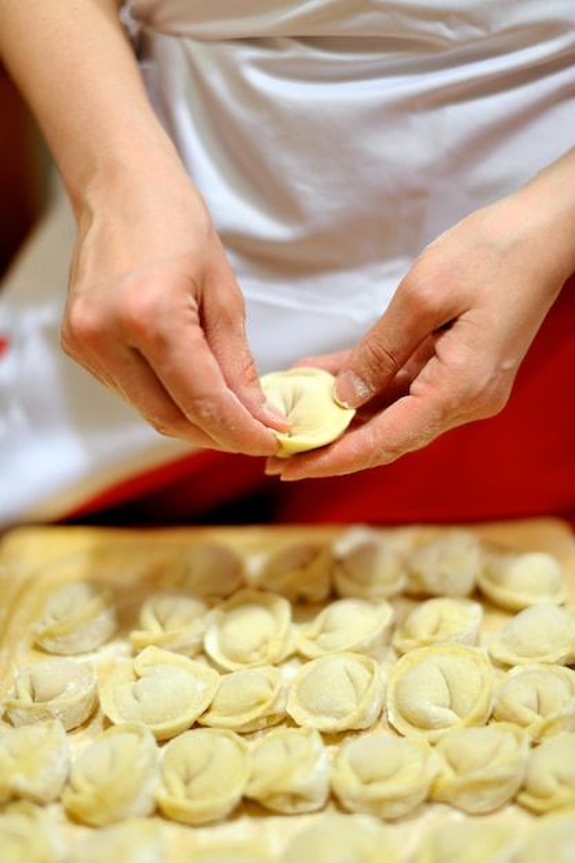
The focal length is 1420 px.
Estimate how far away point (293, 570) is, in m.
0.64
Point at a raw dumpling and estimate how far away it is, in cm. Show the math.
Pixel: (159, 691)
Edge pixels: (99, 696), (218, 687)
Size in the image = sqrt((218 - 99)^2 + (696 - 687)^2) = 119 px
Real size ≈ 4.7 cm
Depth = focal length * real size / size in the image = 1420 * 4.7 / 119 = 56.1 cm
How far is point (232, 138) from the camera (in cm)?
64.7
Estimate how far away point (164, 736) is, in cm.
55.5
